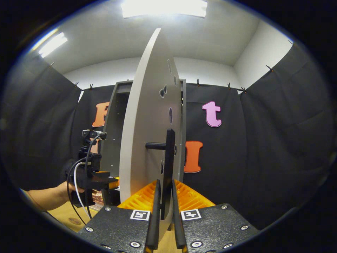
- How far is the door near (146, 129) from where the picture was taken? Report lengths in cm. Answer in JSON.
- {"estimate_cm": 11.9}
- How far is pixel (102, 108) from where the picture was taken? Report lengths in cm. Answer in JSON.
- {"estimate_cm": 57.1}
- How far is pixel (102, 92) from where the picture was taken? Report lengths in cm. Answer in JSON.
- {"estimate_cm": 61.8}
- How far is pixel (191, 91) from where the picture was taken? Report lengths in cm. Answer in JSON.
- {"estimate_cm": 65.8}
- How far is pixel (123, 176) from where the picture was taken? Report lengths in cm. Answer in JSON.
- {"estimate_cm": 8.7}
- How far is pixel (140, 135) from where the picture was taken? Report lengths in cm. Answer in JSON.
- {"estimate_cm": 10.7}
